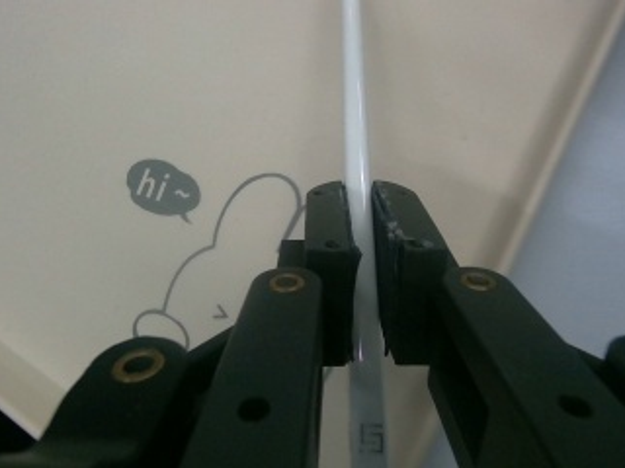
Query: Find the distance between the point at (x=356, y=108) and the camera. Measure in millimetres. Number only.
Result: 132
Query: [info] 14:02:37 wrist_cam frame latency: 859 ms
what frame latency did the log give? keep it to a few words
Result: 859 ms
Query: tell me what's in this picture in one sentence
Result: a black gripper is holding a thin white stick over a cream-colored surface with a simple cartoon drawing and a speech bubble on it.
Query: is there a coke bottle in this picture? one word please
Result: no
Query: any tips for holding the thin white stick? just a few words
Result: grip it gently, don't bend it
